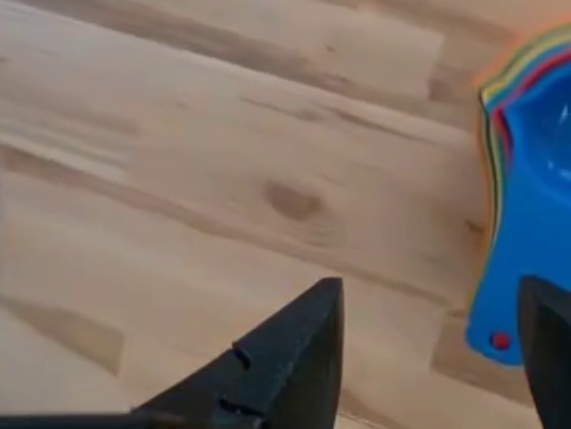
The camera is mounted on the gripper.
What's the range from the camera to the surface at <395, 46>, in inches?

11.0 in or so.

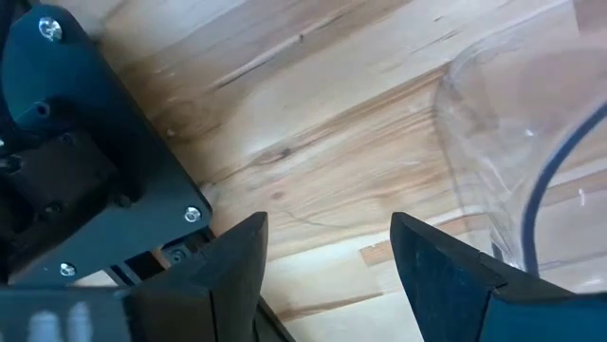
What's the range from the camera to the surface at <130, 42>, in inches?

6.3 in or so.

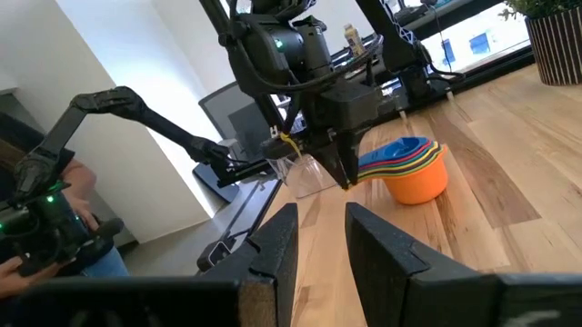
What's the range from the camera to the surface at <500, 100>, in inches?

21.4 in or so.

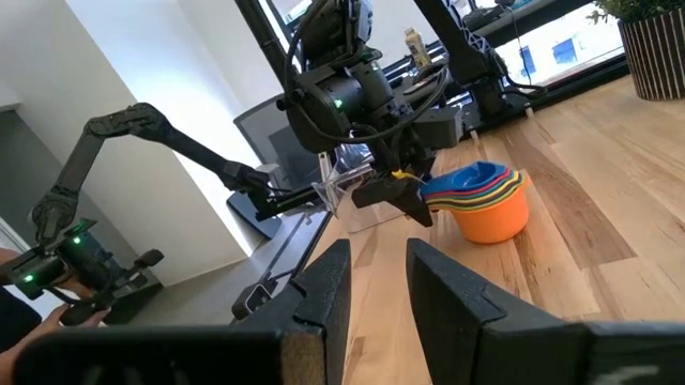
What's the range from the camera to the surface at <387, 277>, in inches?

17.0 in or so.

